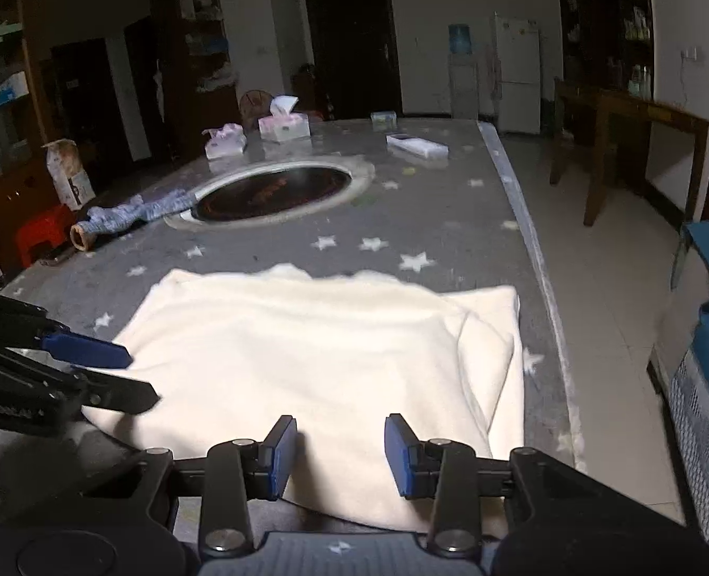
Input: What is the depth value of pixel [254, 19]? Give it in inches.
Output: 137.0
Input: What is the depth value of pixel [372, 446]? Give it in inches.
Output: 6.0
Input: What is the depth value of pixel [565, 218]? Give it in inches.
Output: 80.1
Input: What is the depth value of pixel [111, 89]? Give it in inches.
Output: 151.6
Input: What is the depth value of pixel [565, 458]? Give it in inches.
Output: 6.3
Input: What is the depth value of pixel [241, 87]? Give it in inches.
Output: 154.2
